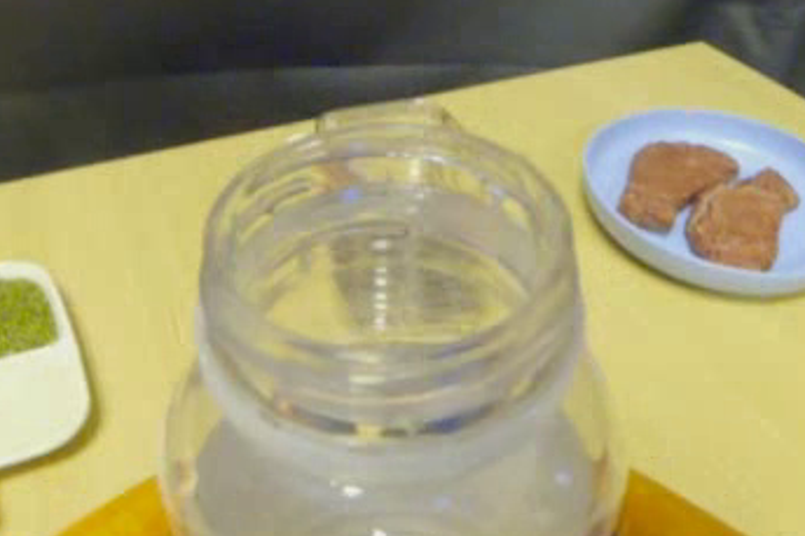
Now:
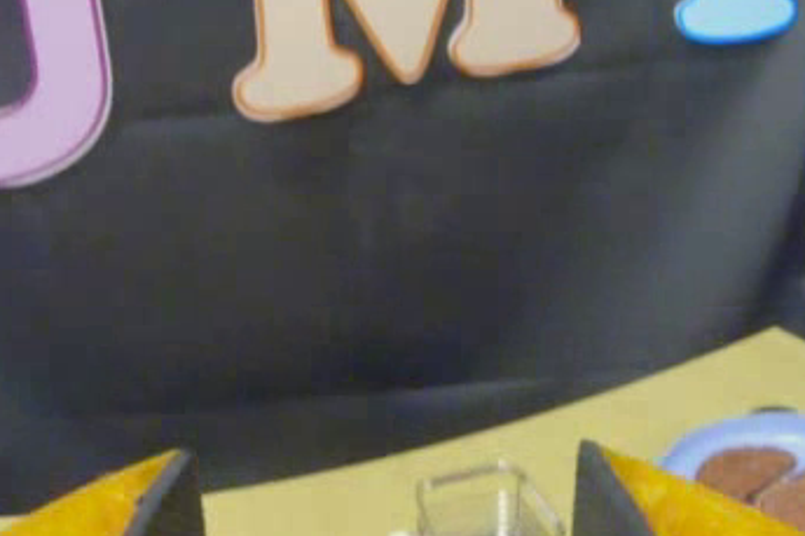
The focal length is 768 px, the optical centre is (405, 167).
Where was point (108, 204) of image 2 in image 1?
out of view
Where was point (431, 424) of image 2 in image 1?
[323, 115]
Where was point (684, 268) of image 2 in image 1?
out of view
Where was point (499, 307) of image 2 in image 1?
out of view
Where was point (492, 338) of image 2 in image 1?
[396, 20]
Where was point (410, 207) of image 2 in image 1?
out of view
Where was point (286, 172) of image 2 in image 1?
out of view
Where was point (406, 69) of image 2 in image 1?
out of view
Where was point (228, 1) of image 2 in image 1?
out of view
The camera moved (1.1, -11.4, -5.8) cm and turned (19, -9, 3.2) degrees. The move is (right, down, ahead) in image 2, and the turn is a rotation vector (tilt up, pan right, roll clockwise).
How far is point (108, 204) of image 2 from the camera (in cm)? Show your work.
Same point in image 1: out of view, so can't triangulate
Depth: about 57.4 cm
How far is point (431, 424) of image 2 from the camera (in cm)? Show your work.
Same point in image 1: (323, 115)
Lens distortion: too large to triangulate
Depth: about 69.1 cm
